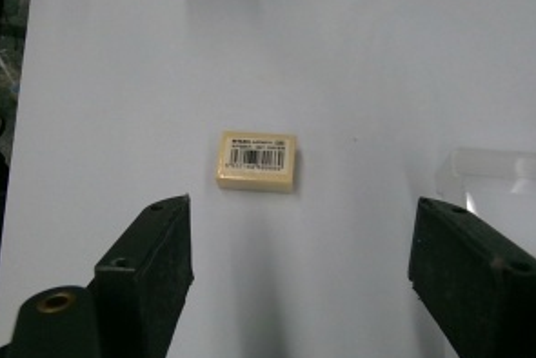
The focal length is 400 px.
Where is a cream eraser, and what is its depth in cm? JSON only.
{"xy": [257, 155], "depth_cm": 16.5}
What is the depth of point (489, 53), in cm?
19.7
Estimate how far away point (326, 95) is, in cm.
19.1
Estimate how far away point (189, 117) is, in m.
0.190
